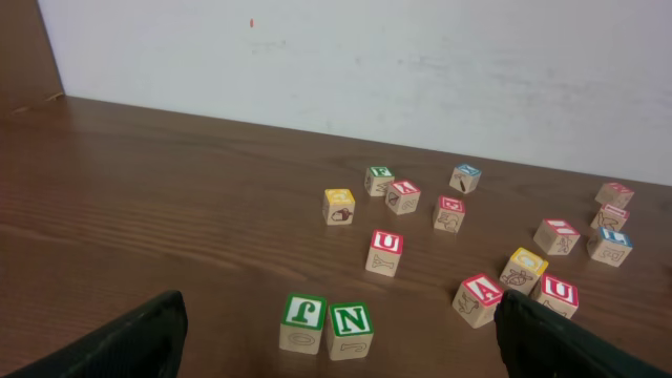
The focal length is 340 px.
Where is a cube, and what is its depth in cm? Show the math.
Pixel: (301, 324)
Edges: (297, 351), (307, 295)
Size in the image = sqrt((307 - 297)^2 + (351 - 295)^2) = 57 px
Physical size: about 4.1 cm
Distance from the camera = focal length * physical size / size in the image = 340 * 4.1 / 57 = 24.5 cm
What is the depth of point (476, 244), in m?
0.40
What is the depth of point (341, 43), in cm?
53.3
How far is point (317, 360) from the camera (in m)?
0.25
